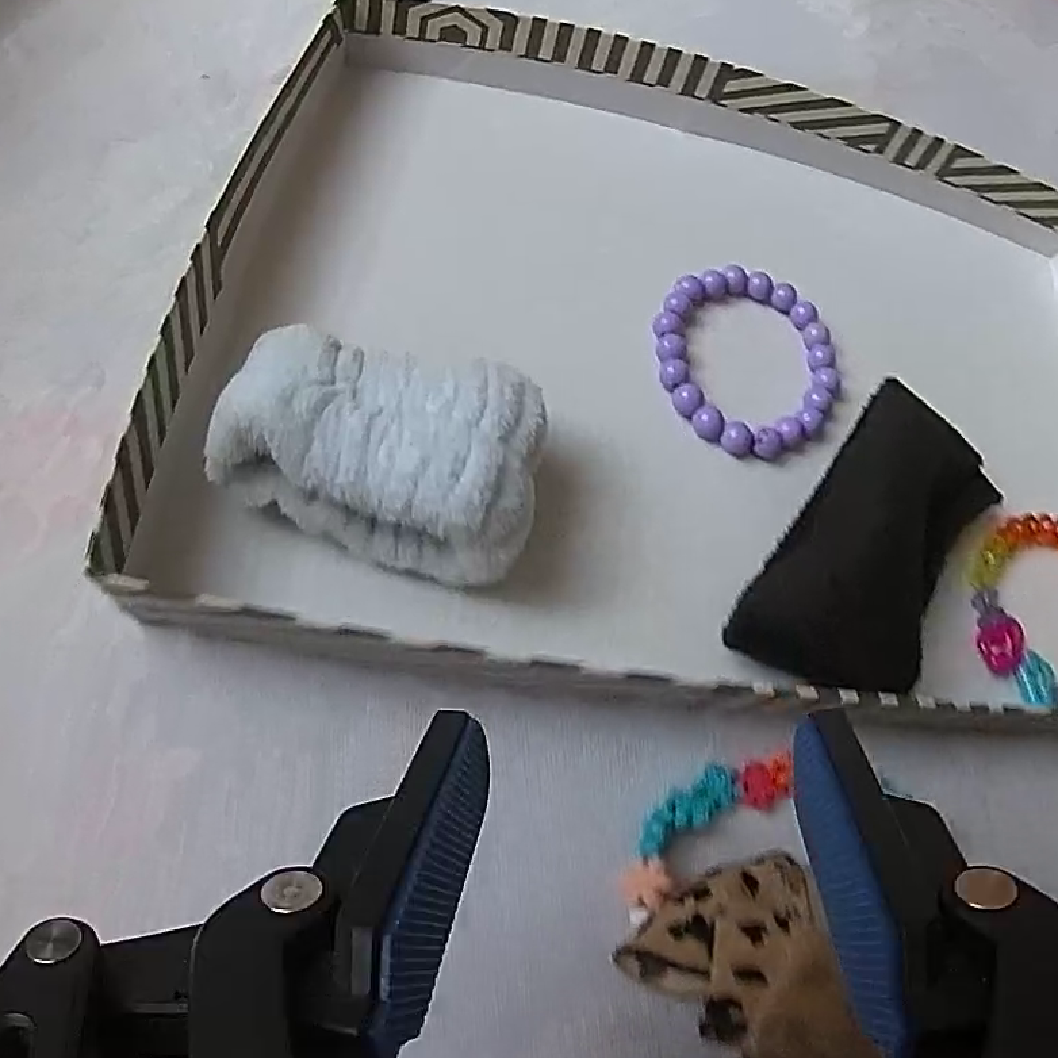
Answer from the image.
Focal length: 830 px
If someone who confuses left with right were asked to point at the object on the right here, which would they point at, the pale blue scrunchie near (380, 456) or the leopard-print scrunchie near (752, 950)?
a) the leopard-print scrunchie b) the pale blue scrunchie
b
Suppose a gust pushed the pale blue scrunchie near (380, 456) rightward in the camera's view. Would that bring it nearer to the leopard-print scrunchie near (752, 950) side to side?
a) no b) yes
b
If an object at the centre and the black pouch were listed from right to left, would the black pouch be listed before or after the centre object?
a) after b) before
b
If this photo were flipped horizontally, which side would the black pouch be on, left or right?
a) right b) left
b
